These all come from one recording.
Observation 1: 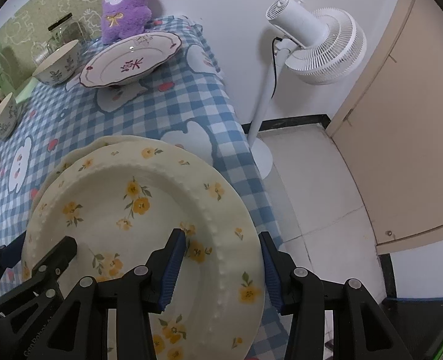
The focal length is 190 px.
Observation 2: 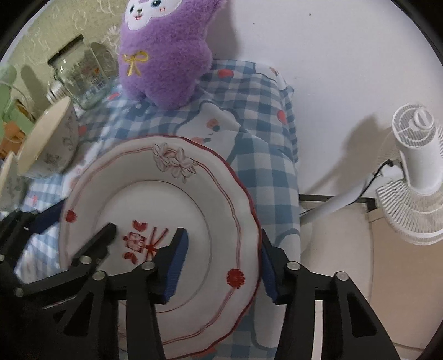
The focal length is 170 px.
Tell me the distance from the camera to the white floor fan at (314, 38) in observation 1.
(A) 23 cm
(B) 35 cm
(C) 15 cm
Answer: (B)
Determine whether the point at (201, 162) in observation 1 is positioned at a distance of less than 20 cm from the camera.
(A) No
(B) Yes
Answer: (B)
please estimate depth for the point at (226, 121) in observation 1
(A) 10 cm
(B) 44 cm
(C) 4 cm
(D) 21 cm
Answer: (D)
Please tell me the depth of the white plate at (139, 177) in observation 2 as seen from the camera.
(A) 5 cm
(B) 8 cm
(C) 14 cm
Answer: (C)
